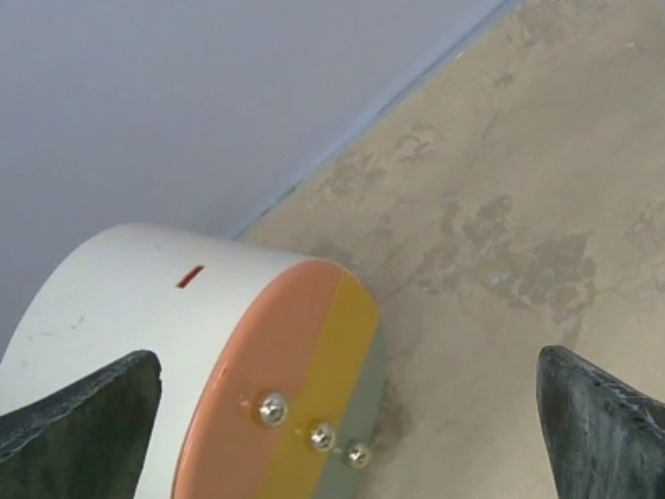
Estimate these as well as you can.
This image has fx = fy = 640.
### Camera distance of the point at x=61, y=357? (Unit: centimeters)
The camera is 40.9 cm from the point at x=61, y=357.

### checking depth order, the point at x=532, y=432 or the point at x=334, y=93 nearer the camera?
The point at x=532, y=432, it seems.

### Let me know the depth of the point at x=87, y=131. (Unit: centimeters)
Approximately 57.1 cm.

